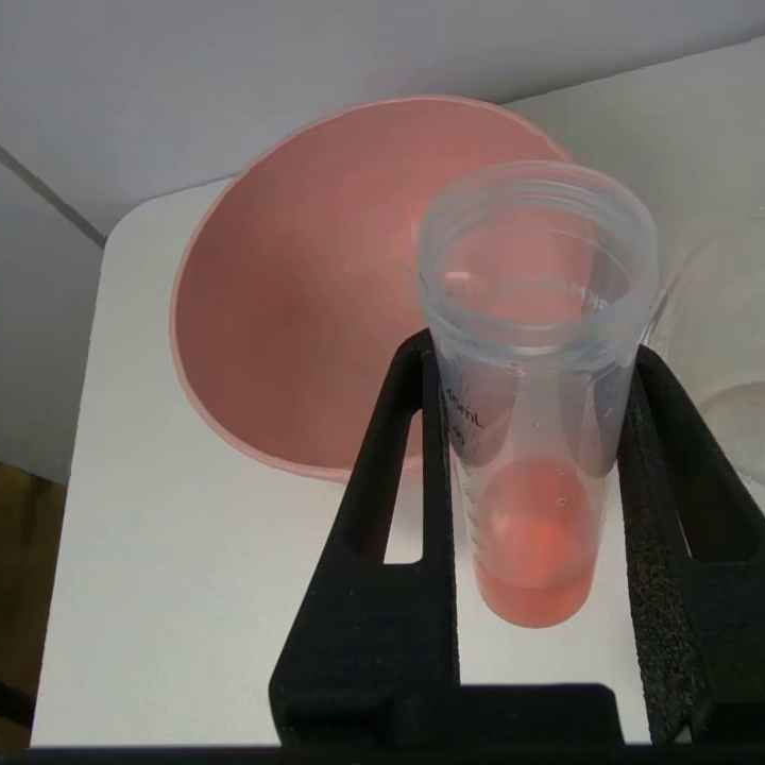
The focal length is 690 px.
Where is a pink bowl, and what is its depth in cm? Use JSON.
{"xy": [296, 315], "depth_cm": 29.0}
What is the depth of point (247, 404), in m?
0.246
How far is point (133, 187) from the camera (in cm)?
36.6
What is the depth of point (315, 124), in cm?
26.3
